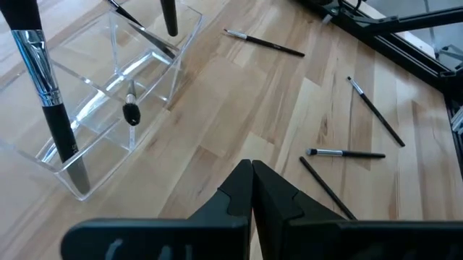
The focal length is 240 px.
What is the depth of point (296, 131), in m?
0.304
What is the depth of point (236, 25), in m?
0.363
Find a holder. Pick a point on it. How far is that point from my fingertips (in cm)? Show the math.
Where the fingertips would meet: at (254, 173), depth ≈ 11.0 cm
Holder: at (108, 58), depth ≈ 25.9 cm
Forward = object depth - fingertip depth = 25.9 - 11.0 = 14.9 cm
Right of the fingertips ≈ -14.8 cm
Down from the fingertips ≈ -10.2 cm
Distance = √(forward² + right² + down²) = √(14.9² + (-14.8)² + (-10.2)²) = 23.3 cm
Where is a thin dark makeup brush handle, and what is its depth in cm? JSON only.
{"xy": [249, 38], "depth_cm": 35.4}
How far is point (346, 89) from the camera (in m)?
0.384
